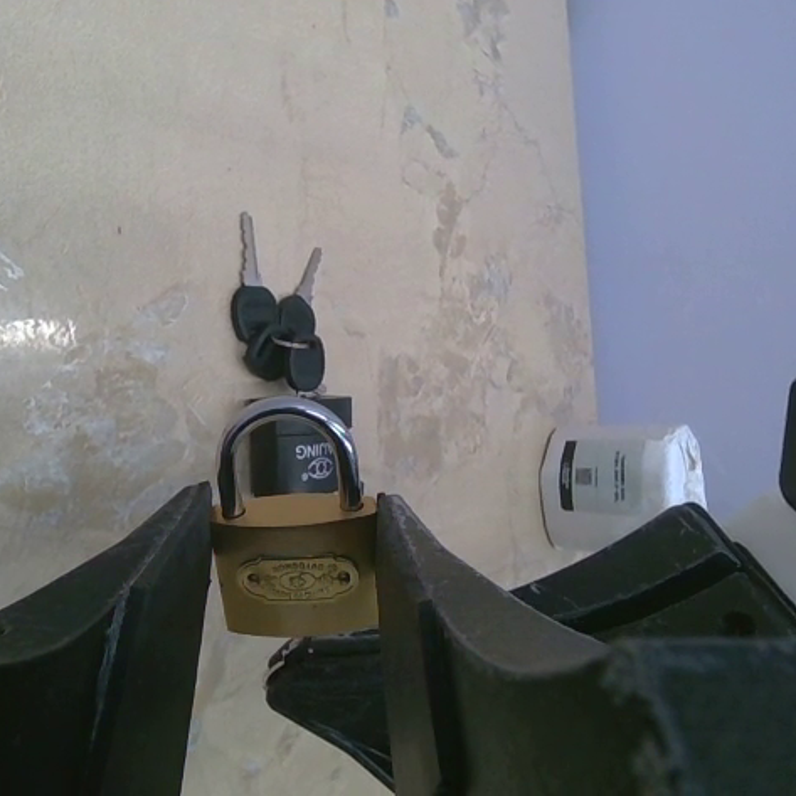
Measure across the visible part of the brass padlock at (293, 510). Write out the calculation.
Actual size ~ 5.5 cm
Endpoints: (293, 398), (293, 636)
Size in the image = 636 - 398 = 238 px
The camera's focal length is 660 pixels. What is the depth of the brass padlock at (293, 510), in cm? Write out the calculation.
Depth = focal length * actual size / size in the image = 660 * 5.5 / 238 = 15.3 cm
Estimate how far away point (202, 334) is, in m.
0.30
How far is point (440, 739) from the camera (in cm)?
6.3
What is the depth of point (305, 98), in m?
0.36
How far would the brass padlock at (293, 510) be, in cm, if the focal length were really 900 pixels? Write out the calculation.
Depth = focal length * actual size / size in the image = 900 * 5.5 / 238 = 20.8 cm
